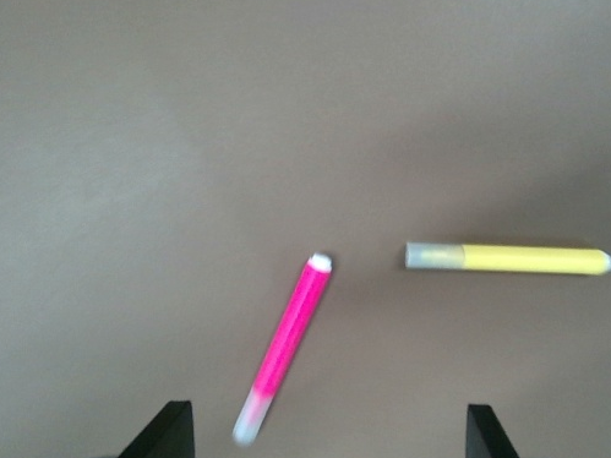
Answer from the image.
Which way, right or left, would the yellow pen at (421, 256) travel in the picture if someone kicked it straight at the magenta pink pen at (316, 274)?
left
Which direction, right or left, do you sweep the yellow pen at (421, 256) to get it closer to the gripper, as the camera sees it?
left
